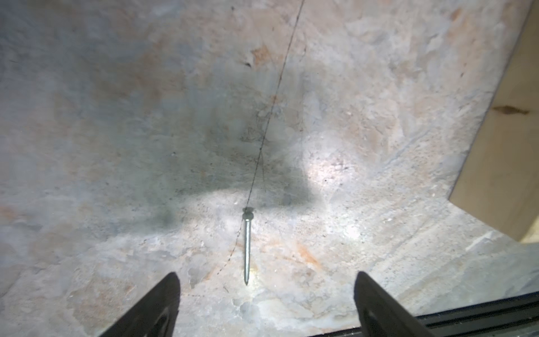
jaw tip to the nail located at (247, 248) distance: 3 centimetres
